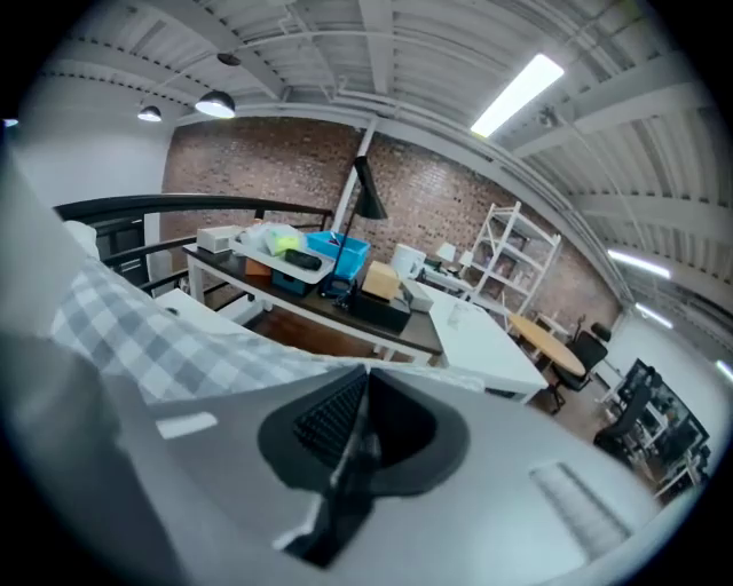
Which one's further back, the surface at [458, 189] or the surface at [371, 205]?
the surface at [458, 189]
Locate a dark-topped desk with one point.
[417, 337]
